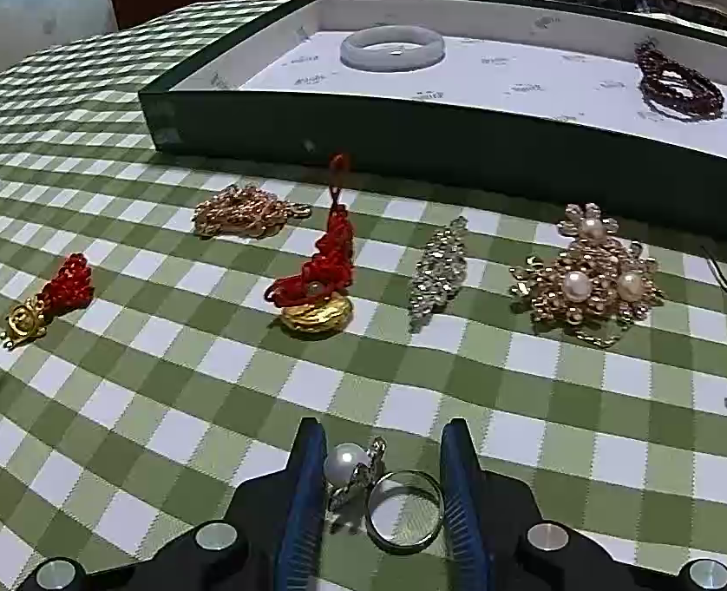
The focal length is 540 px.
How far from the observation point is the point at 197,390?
150 mm

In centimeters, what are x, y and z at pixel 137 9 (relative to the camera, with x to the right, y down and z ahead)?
(-94.2, -117.5, 183.5)

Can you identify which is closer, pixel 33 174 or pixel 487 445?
pixel 487 445

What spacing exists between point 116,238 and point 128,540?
5.34 inches

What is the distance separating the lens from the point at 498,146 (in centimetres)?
19.2

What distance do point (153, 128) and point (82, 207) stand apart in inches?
2.13

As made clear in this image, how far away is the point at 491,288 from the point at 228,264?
0.306ft

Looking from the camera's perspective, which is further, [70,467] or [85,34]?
[85,34]

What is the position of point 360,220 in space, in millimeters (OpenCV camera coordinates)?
(-1, -28, 202)

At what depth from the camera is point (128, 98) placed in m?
0.334

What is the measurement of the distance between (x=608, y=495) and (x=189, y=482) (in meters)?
0.107

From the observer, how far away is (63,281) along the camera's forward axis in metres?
0.181

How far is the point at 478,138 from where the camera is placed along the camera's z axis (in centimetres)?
19.2

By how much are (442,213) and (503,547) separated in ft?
0.477

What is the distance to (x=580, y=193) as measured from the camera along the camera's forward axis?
0.193 meters

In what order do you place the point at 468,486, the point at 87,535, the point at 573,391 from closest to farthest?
the point at 468,486
the point at 87,535
the point at 573,391

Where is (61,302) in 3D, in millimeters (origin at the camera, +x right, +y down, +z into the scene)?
(-114, 2, 178)

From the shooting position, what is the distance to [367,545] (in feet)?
0.373

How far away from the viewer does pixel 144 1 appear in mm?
1817

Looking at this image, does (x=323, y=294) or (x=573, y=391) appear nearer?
(x=573, y=391)

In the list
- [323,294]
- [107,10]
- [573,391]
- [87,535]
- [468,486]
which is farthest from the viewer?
[107,10]

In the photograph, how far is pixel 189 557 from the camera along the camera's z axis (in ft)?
0.229

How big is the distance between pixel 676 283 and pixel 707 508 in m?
0.086
